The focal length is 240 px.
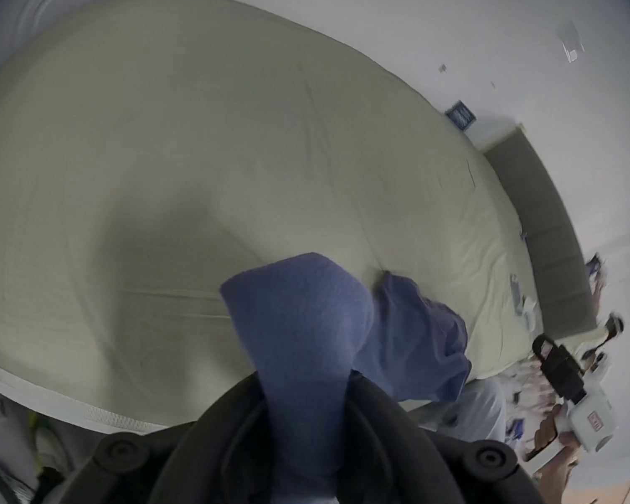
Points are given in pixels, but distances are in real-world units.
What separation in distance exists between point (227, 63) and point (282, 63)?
132mm

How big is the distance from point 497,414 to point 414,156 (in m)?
0.621

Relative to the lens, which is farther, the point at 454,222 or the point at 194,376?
the point at 454,222

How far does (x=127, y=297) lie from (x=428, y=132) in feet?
2.797

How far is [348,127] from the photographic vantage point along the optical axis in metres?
0.412

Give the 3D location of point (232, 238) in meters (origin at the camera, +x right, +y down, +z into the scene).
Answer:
(-0.084, -0.014, 0.232)

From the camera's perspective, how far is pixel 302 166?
31.5 cm

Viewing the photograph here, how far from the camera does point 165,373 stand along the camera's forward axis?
0.522ft

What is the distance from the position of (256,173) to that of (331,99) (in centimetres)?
28.5

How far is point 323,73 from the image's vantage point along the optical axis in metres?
0.464

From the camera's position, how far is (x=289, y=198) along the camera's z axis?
285 millimetres

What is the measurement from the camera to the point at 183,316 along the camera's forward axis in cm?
18.5

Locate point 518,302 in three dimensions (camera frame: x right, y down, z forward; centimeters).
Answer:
(71.2, 16.8, 61.7)

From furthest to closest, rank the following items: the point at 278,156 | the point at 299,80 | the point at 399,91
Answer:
the point at 399,91
the point at 299,80
the point at 278,156

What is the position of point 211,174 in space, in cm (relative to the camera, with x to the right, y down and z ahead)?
(-11.6, -8.8, 24.4)

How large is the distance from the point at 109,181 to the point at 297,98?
331 millimetres

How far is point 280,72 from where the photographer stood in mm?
383

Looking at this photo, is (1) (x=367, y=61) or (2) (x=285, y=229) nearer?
(2) (x=285, y=229)

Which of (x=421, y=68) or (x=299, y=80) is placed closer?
(x=299, y=80)

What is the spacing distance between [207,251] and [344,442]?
0.200m

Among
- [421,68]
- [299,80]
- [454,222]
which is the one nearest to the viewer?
[299,80]

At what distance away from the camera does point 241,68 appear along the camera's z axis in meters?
0.337

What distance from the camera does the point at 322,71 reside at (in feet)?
1.538
